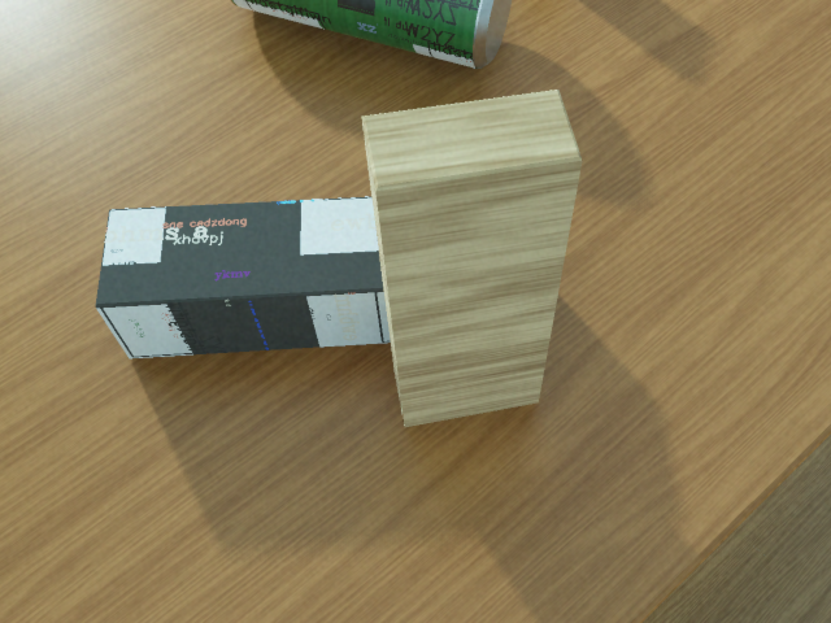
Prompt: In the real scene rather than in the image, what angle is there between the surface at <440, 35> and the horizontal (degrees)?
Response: 82°

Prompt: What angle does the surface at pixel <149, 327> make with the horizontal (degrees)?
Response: 90°

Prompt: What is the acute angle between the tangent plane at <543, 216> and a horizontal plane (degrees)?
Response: 90°

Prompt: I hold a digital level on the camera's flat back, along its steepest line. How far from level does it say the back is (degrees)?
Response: 30°

